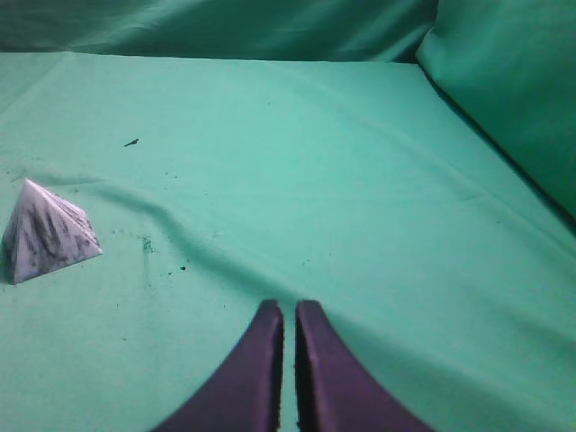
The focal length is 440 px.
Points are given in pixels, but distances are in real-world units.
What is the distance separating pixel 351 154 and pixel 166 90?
0.272 metres

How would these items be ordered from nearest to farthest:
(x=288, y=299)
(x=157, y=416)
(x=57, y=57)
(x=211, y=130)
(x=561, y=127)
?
(x=157, y=416) < (x=288, y=299) < (x=561, y=127) < (x=211, y=130) < (x=57, y=57)

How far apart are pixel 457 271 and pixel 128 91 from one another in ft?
1.490

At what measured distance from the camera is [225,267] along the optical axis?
1.047ft

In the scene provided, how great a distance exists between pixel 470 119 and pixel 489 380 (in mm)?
355

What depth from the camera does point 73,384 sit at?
245mm

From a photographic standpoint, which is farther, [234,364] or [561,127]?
[561,127]

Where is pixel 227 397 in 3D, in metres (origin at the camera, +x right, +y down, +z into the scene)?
(-0.010, 0.032, 0.072)

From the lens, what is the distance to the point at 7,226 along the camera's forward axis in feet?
1.047

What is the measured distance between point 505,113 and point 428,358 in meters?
0.302

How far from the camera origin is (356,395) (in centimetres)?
7.3

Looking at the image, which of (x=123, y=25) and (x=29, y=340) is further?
(x=123, y=25)

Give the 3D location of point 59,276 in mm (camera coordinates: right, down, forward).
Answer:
(-158, 53, 305)

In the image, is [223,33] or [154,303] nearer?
[154,303]

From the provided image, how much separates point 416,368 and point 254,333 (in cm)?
19.4

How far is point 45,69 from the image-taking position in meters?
0.621

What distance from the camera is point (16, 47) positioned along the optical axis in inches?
27.25

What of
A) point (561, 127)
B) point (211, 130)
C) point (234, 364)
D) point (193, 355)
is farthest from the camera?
point (211, 130)

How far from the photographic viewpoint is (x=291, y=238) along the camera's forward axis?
348 millimetres

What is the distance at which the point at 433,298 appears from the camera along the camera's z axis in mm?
302

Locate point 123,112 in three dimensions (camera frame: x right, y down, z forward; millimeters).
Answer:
(-194, -101, 518)

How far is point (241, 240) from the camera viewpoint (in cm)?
34.3

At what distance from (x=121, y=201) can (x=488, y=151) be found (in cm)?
36.6
